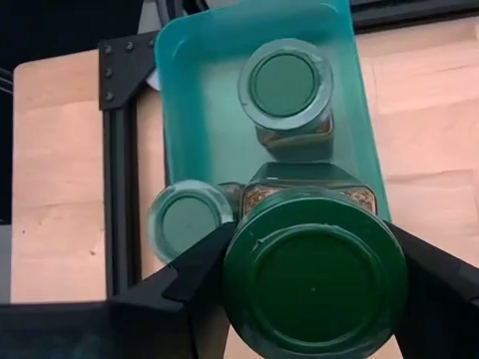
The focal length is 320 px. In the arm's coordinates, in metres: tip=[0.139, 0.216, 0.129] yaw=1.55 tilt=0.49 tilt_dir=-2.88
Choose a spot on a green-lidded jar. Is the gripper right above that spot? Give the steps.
Green-lidded jar: at (313, 274)
Going straight down, the gripper lands at: (298, 238)
Offset right in the picture ≈ 0.006 m
Offset up in the picture ≈ -0.006 m
Picture right, in the arm's axes = (cos(yaw), sin(yaw)) = (cos(1.55), sin(1.55)) = (0.021, 1.000)
Picture up, in the arm's axes = (-sin(yaw), cos(yaw)) = (-1.000, 0.021)
Move = offset right × picture right + offset up × picture up = 0.006 × (0.021, 1.000) + (-0.006) × (-1.000, 0.021) = (0.006, 0.006) m
Goal = tip + move = (0.139, 0.216) + (0.006, 0.006) = (0.145, 0.222) m
Length of the move = √(0.006² + 0.006²) = 0.008 m
Lined up (within 0.02 m)? 0.008 < 0.02, so yes
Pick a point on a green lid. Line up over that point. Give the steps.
Green lid: at (190, 210)
Going straight down, the gripper lands at: (298, 238)
Offset right in the picture ≈ -0.052 m
Offset up in the picture ≈ 0.011 m
Picture right, in the arm's axes = (cos(yaw), sin(yaw)) = (cos(1.55), sin(1.55)) = (0.021, 1.000)
Picture up, in the arm's axes = (-sin(yaw), cos(yaw)) = (-1.000, 0.021)
Move = offset right × picture right + offset up × picture up = -0.052 × (0.021, 1.000) + 0.011 × (-1.000, 0.021) = (-0.012, -0.052) m
Goal = tip + move = (0.139, 0.216) + (-0.012, -0.052) = (0.127, 0.164) m
Length of the move = √((-0.012)² + (-0.052)²) = 0.053 m
Lined up already (within 0.02 m)? 0.053 ≥ 0.02, so no
